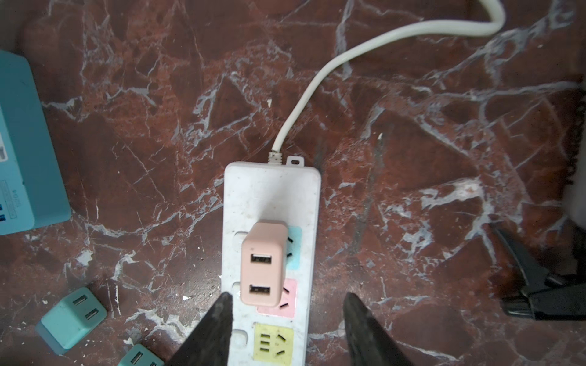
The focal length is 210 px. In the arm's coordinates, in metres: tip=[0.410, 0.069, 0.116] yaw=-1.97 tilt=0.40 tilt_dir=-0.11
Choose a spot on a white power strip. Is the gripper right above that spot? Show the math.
White power strip: at (267, 192)
Spot straight below the gripper: (293, 241)
Error right in the image ≈ -0.020 m
Error up in the image ≈ 0.038 m
Image right, in the arm's axes = (cos(yaw), sin(yaw)) = (cos(-1.97), sin(-1.97)) = (-0.389, -0.921)
Image up, in the arm's axes = (-sin(yaw), cos(yaw)) = (0.921, -0.389)
Move = error right * image right + error up * image up = -0.020 * (-0.389, -0.921) + 0.038 * (0.921, -0.389) = (0.043, 0.004) m
New position = tip + move = (0.410, 0.069) + (0.043, 0.004) = (0.453, 0.073) m
Distance to move = sqrt(0.043^2 + 0.004^2) = 0.043 m
Lined up (within 0.02 m)? 0.043 >= 0.02, so no
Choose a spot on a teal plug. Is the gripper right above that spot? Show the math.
Teal plug: at (78, 313)
Spot straight below the gripper: (293, 241)
Error right in the image ≈ -0.219 m
Error up in the image ≈ -0.081 m
Image right, in the arm's axes = (cos(yaw), sin(yaw)) = (cos(-1.97), sin(-1.97)) = (-0.389, -0.921)
Image up, in the arm's axes = (-sin(yaw), cos(yaw)) = (0.921, -0.389)
Move = error right * image right + error up * image up = -0.219 * (-0.389, -0.921) + (-0.081) * (0.921, -0.389) = (0.011, 0.233) m
New position = tip + move = (0.410, 0.069) + (0.011, 0.233) = (0.421, 0.302) m
Distance to move = sqrt(0.011^2 + 0.233^2) = 0.233 m
Lined up (within 0.02 m)? 0.233 >= 0.02, so no
